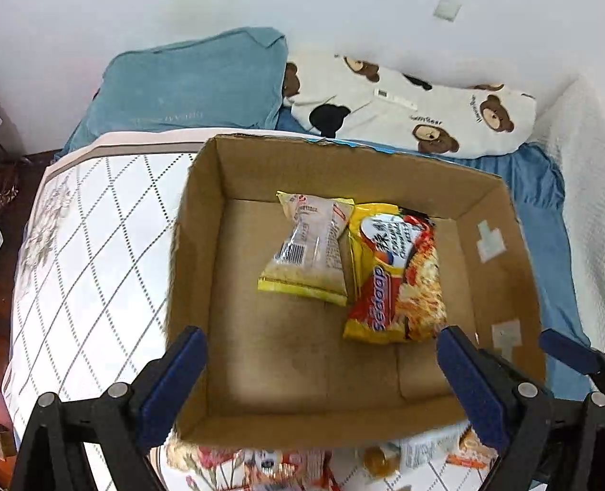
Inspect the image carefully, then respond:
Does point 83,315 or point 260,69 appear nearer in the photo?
point 83,315

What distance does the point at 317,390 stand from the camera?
226mm

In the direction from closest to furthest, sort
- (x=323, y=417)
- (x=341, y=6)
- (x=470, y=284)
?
(x=323, y=417) → (x=470, y=284) → (x=341, y=6)

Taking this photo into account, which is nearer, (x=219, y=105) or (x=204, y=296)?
(x=204, y=296)

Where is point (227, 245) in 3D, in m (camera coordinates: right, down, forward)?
(-0.069, 0.000, 0.265)

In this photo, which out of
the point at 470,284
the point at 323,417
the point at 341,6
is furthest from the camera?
the point at 341,6

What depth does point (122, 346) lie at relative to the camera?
221 mm

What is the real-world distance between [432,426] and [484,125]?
0.862 metres

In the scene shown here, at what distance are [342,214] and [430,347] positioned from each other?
15.3cm

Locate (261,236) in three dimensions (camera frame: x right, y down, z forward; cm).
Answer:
(-3.8, -0.8, 27.5)

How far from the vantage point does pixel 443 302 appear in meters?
0.275

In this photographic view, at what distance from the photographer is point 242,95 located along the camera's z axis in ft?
2.290

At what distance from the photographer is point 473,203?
10.97 inches

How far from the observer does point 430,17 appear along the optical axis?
1.921 ft

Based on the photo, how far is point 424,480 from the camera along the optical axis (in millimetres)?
203

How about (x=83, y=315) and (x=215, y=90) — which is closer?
(x=83, y=315)

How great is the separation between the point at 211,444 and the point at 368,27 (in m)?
0.933

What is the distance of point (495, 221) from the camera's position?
24.9 centimetres

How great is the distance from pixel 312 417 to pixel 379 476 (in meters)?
0.100

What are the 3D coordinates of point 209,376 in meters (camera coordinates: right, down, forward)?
(-0.078, 0.108, 0.219)

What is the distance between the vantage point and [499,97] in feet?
2.278

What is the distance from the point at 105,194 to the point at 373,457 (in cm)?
37.8

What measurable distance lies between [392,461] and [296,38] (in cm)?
95.9
